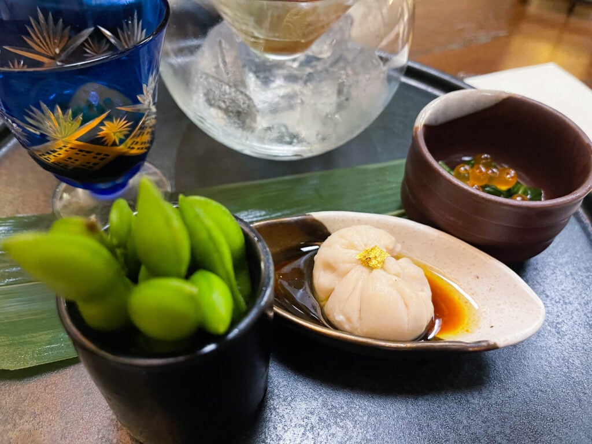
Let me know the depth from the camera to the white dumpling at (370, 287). 234 millimetres.
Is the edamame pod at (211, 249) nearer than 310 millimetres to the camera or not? Yep.
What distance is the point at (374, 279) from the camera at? 236 millimetres.
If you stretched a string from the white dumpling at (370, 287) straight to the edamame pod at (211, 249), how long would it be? 76 millimetres.
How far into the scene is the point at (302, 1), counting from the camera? 260 millimetres.
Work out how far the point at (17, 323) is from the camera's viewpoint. 234 millimetres.
